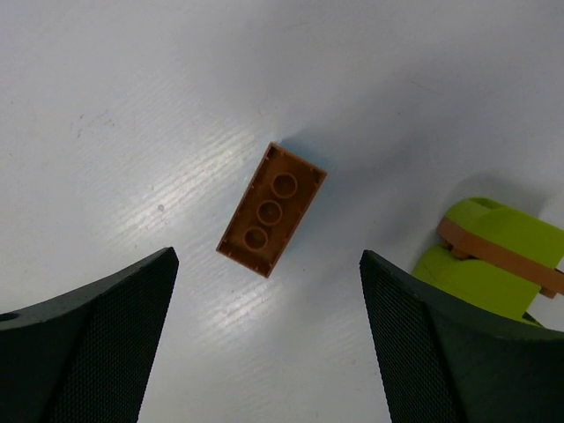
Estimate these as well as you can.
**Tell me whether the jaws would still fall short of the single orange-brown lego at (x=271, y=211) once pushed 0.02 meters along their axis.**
yes

